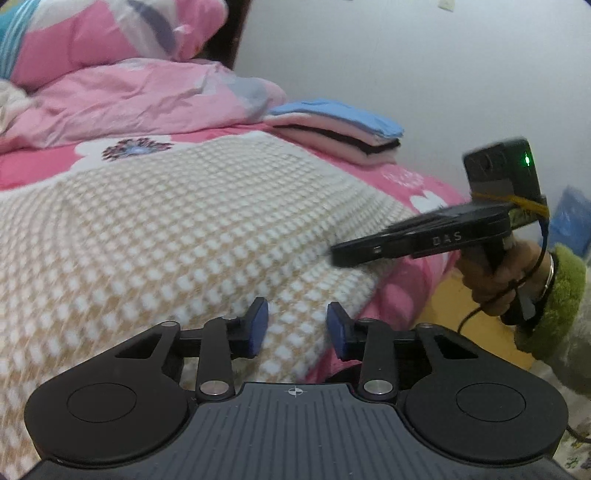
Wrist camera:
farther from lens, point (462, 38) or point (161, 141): Point (462, 38)
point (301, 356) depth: 0.15 m
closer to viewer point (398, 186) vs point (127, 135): Point (127, 135)
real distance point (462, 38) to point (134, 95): 1.48 m
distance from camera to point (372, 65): 1.27 m
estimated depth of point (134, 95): 0.49 m
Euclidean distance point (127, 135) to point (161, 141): 0.08 m
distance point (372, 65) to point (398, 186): 1.17 m
